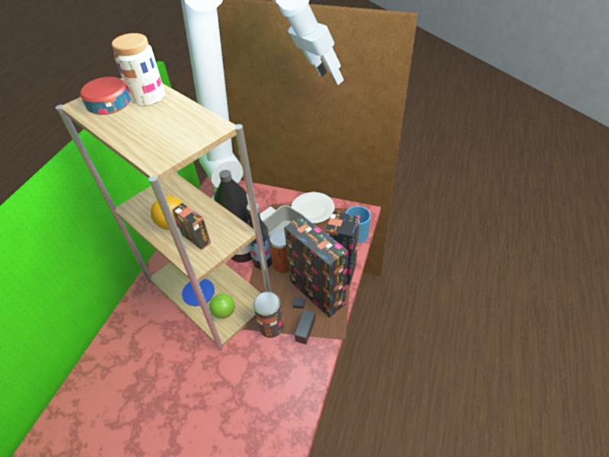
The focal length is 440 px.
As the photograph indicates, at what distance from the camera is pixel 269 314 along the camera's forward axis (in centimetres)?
105.3

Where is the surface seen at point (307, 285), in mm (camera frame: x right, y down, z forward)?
(9, 150, 1165)

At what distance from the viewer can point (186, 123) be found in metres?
0.797

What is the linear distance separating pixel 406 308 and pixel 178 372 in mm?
1172

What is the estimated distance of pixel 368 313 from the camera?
1.964 metres

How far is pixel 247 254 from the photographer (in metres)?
1.288

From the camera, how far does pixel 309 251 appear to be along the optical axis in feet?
3.423

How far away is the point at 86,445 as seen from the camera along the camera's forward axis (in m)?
0.985

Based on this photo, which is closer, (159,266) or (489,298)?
(159,266)

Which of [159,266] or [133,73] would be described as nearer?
[133,73]

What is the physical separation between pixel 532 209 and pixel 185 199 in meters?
1.968

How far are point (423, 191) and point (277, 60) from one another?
132.9cm

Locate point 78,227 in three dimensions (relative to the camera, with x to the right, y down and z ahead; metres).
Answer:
(-0.571, -0.003, 1.113)

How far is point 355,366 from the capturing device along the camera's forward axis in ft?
5.905

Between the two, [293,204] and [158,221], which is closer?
[158,221]

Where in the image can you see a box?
(317, 265)

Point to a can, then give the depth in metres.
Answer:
(278, 251), 1.201 metres

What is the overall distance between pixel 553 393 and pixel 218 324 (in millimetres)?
1355

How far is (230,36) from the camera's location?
1.421 meters

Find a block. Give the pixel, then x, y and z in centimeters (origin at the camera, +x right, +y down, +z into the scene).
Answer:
(304, 327), at (0.1, 25.0, 111.5)
